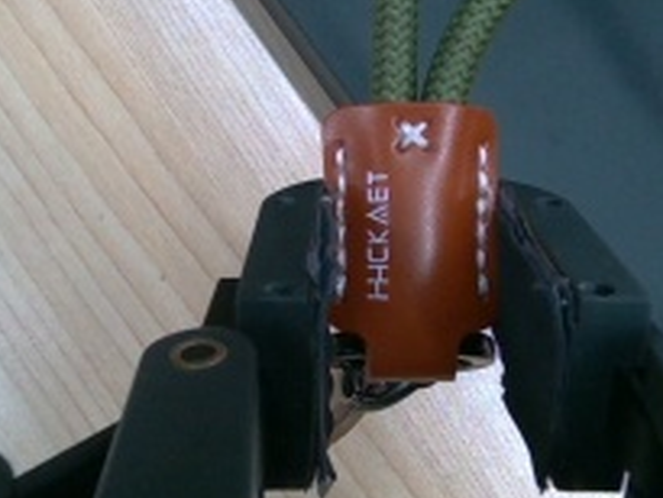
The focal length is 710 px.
1. I'd like the distance from the camera to the spot at pixel x=557, y=160. Give it in millimeters. Leave out the unit.
220
2. what depth is the spot at pixel x=237, y=273 at
Give it in millimeters. Leave out the unit.
216
3. From the camera, how far is the spot at pixel x=150, y=218 in millimeters? Leave out the unit.
217
